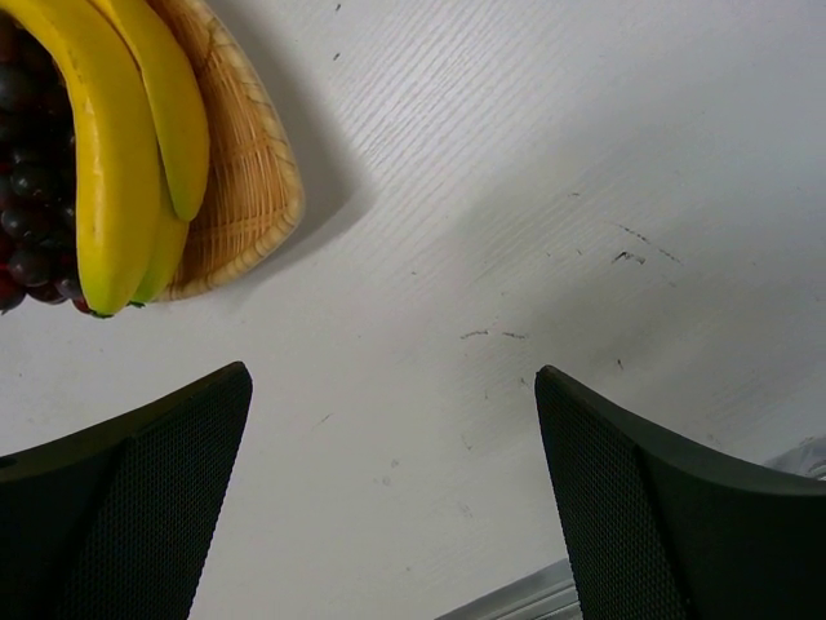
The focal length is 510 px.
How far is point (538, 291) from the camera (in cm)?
26.0
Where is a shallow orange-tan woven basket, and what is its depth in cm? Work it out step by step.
Location: (253, 203)
Endpoints: (223, 24), (234, 280)
Span in pixels = sqrt((234 - 223)**2 + (280 - 24)**2) = 256 px
True span ~ 12.4 cm
Distance = focal length * true span / span in pixels = 510 * 12.4 / 256 = 24.7 cm
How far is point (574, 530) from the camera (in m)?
0.116
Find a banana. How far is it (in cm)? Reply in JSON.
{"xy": [116, 141], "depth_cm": 22.3}
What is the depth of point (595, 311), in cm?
25.4
